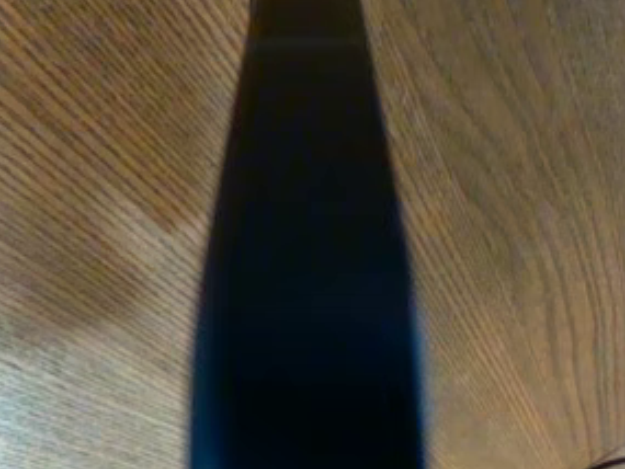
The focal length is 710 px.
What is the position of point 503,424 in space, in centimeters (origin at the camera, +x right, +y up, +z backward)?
(9.2, -9.1, -34.1)

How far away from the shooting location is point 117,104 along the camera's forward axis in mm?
129

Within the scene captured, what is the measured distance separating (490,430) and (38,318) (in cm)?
24.5

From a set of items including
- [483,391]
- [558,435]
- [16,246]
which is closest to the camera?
[16,246]

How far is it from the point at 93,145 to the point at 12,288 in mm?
39

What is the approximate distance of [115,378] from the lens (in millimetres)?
184

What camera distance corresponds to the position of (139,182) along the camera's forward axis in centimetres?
14.4

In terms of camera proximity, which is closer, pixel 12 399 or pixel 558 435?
pixel 12 399

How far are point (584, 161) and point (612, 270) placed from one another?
0.081m

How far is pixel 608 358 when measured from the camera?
0.340 metres

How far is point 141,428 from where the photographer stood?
206 mm

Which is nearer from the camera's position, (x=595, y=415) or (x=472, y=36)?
(x=472, y=36)

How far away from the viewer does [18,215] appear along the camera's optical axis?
0.136m

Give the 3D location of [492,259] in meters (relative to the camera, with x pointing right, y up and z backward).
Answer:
(0.057, -0.008, -0.226)

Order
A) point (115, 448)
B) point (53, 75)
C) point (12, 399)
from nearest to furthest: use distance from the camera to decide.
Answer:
1. point (53, 75)
2. point (12, 399)
3. point (115, 448)

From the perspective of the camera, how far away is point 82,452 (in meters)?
0.201

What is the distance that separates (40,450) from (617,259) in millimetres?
210

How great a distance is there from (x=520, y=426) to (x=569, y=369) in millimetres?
45

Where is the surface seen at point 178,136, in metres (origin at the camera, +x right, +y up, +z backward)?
(-0.026, 0.019, -0.140)

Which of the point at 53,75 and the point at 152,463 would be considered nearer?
the point at 53,75

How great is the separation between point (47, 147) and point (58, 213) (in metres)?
0.016

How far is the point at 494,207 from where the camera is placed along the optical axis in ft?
0.678

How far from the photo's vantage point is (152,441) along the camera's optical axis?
0.699 ft
